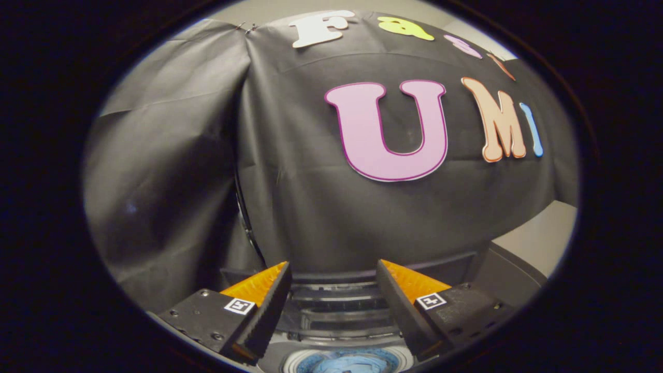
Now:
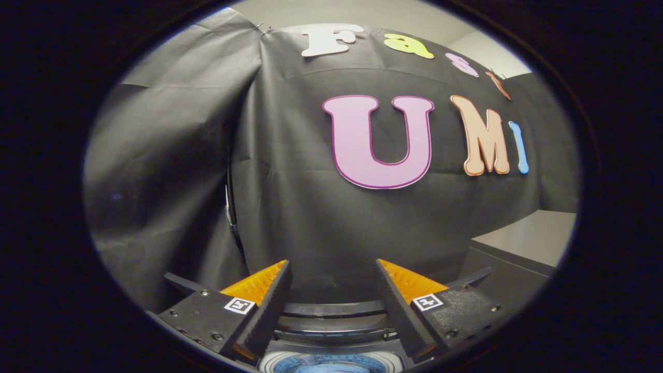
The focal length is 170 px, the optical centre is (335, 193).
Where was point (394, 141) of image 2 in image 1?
[407, 129]
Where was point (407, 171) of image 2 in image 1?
[424, 160]
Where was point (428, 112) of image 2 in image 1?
[440, 95]
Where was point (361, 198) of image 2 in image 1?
[378, 192]
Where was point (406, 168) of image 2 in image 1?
[422, 157]
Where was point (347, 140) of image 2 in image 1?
[356, 131]
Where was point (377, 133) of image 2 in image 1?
[388, 122]
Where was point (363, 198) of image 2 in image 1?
[379, 192]
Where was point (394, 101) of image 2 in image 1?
[403, 86]
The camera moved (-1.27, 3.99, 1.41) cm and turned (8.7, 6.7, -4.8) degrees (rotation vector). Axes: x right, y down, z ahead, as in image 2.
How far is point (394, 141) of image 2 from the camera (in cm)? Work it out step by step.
Match in image 1: (407, 129)
Lens distortion: too large to triangulate
Estimated depth ≈ 37.5 cm
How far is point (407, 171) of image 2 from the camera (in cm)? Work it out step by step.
Match in image 1: (424, 160)
Lens distortion: too large to triangulate
Estimated depth ≈ 37.5 cm
